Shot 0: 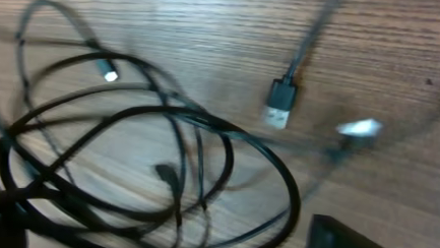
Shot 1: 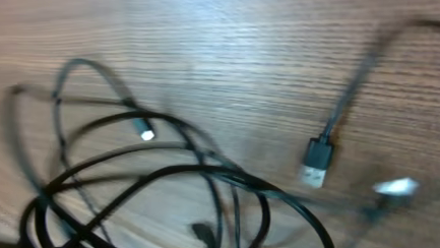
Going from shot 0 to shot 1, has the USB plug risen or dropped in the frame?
dropped

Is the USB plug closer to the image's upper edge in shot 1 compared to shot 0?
no

